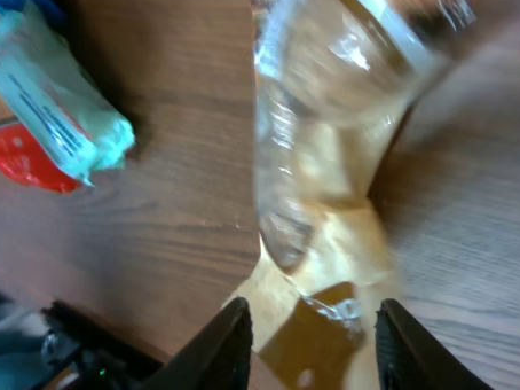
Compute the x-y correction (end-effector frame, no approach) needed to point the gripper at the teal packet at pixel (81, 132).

left 15.1 centimeters, then up 0.1 centimeters

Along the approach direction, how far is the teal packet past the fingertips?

approximately 15.9 centimeters

